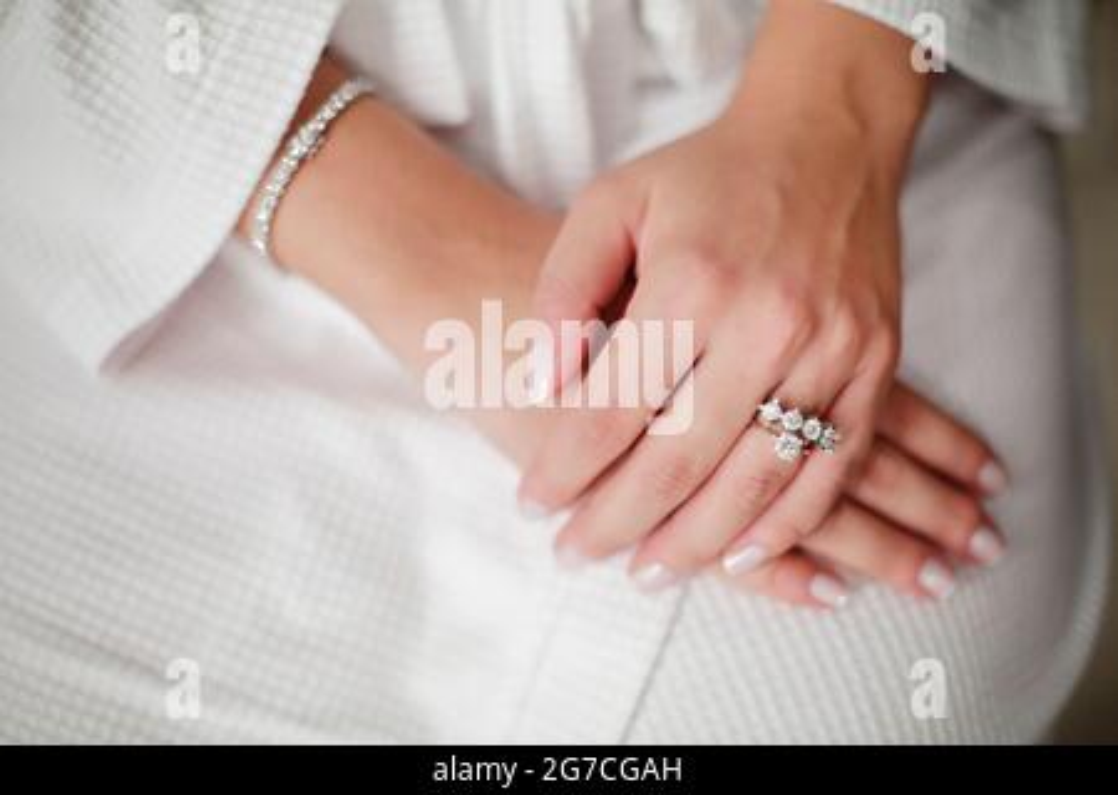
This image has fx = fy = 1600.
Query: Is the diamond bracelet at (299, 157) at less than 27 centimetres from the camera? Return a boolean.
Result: false
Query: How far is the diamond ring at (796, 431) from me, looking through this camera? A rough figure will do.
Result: I'd say 44 centimetres.
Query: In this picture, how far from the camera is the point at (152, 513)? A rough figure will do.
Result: Maybe 44 centimetres.
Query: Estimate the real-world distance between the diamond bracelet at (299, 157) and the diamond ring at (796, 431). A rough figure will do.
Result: My estimate is 16 centimetres.
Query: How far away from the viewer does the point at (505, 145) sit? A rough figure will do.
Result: Estimated at 48 centimetres.
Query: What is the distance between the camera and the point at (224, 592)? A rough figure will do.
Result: I'd estimate 44 centimetres.
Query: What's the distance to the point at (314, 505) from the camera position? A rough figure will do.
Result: About 44 centimetres from the camera.
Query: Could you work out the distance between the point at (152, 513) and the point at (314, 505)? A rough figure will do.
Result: Around 4 centimetres.
